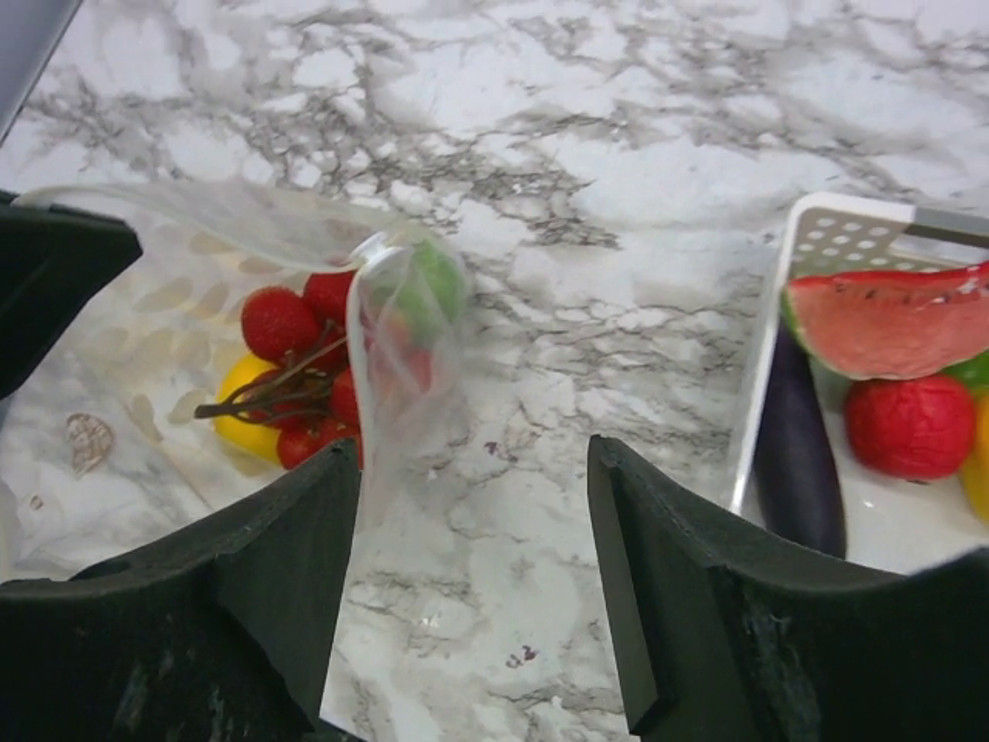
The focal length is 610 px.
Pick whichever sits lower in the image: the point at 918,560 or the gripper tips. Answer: the point at 918,560
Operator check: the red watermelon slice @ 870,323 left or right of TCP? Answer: right
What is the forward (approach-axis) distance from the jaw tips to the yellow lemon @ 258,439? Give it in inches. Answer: 5.2
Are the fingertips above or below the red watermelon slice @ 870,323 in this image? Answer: below
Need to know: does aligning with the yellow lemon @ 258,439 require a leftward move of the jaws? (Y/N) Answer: Y
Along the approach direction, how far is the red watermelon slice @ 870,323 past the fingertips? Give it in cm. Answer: 14.4
